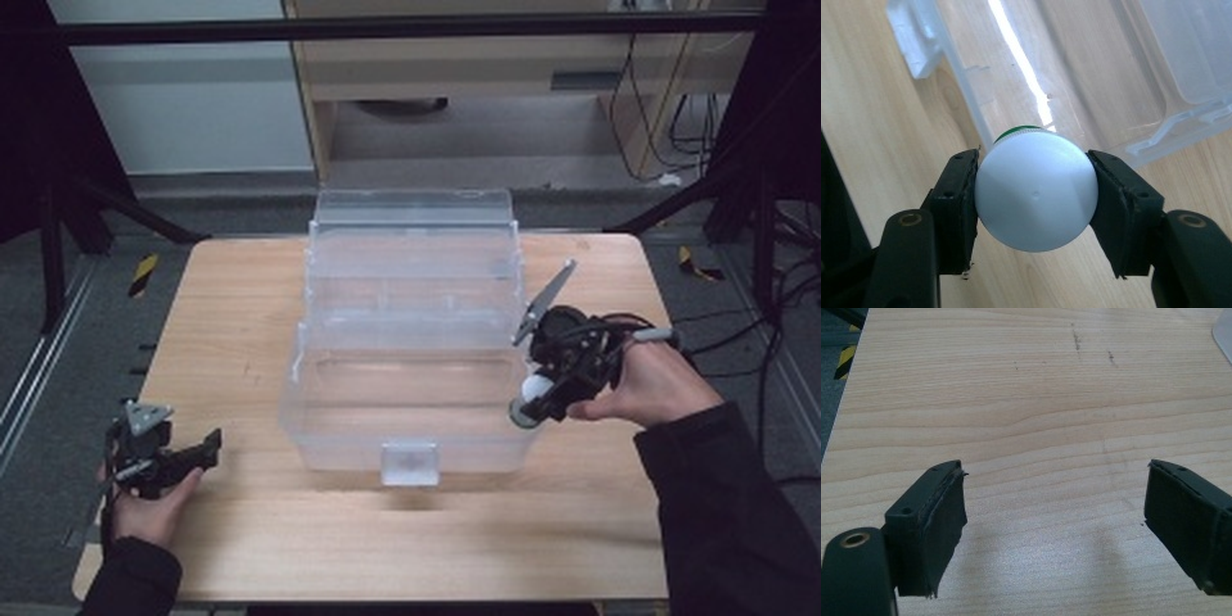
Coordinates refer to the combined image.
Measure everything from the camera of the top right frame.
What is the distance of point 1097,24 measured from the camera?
0.947 feet

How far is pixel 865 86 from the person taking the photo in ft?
0.878

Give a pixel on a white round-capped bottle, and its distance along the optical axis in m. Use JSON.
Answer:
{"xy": [1035, 193], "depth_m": 0.086}

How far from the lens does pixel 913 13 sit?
0.185 meters

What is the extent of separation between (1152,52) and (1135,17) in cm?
4.0

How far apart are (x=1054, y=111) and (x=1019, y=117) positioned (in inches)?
1.39

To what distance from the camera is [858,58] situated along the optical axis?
268mm

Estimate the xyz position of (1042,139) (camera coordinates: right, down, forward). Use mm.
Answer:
(5, -5, 87)

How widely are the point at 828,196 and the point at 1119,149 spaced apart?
34.0cm

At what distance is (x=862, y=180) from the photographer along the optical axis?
0.264m

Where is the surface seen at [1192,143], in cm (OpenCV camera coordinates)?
(16.7, -1.1, 29.2)

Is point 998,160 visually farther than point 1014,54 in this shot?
No

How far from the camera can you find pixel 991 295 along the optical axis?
10.61 inches

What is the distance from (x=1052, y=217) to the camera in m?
0.087

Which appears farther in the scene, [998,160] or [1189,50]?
[1189,50]

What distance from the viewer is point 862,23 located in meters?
0.270

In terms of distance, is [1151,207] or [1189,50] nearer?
[1151,207]

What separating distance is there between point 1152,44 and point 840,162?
13.25 inches
